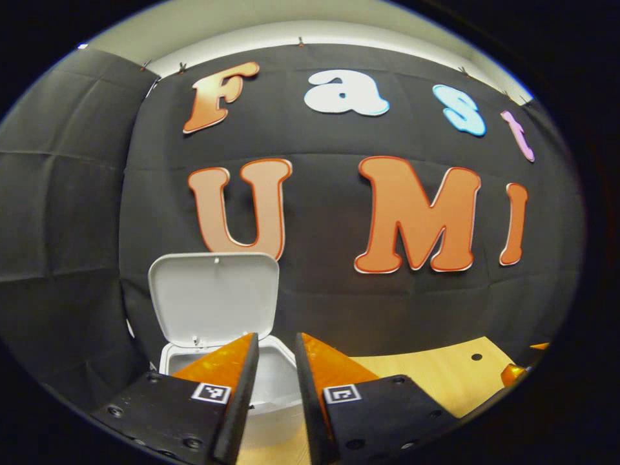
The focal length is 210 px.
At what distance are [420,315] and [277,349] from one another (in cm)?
45.5

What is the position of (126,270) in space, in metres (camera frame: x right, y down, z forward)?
(-0.648, 0.157, 0.512)

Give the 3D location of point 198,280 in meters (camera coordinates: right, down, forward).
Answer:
(-0.175, 0.088, 0.287)

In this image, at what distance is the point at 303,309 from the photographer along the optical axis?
554 mm

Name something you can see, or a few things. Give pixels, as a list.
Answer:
- bin (266, 394)

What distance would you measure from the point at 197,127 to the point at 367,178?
0.584 metres

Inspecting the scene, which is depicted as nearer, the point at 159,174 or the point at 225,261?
the point at 225,261

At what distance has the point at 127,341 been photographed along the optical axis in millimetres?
458

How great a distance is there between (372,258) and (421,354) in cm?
53.3

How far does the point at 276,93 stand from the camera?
1.708 feet

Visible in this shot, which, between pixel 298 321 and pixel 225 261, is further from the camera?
pixel 298 321

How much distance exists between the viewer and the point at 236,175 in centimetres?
54.4

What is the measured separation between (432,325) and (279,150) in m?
0.782

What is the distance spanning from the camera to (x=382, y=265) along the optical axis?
51.5 centimetres

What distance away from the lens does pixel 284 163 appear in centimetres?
47.1

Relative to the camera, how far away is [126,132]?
0.473 metres

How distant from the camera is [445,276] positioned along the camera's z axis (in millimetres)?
505
